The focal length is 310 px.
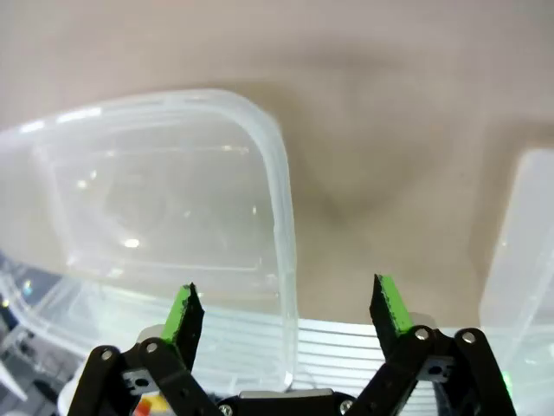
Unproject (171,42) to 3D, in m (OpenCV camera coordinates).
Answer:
(-0.080, -0.130, 0.205)

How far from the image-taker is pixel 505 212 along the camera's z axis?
0.21m

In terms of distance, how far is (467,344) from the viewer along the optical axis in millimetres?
85

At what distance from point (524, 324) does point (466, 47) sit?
0.916 ft

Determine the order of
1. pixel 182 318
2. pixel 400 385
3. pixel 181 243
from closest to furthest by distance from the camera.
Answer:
1. pixel 400 385
2. pixel 182 318
3. pixel 181 243

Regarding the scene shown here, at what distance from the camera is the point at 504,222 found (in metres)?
0.21

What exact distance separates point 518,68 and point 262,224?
0.777 ft

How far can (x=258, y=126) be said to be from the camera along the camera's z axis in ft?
0.72

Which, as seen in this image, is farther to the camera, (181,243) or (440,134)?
(181,243)

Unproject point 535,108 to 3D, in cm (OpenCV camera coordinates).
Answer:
(19.2, -7.8, 16.7)

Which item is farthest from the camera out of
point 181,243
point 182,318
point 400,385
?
point 181,243

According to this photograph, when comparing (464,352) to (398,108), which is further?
(398,108)

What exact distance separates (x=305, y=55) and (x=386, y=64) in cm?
5.5

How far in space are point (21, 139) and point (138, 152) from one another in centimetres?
18.8

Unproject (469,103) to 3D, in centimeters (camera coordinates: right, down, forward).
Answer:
(13.4, -7.7, 18.1)

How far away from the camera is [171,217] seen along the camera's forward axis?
27.0 centimetres

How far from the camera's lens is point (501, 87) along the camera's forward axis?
0.17 m

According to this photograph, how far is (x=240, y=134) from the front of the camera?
22.6cm

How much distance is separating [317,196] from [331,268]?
6.6cm

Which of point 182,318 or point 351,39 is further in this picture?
point 351,39

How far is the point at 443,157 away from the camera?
202 millimetres

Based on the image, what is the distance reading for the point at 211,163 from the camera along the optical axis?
0.24 meters

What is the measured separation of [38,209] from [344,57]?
377 millimetres
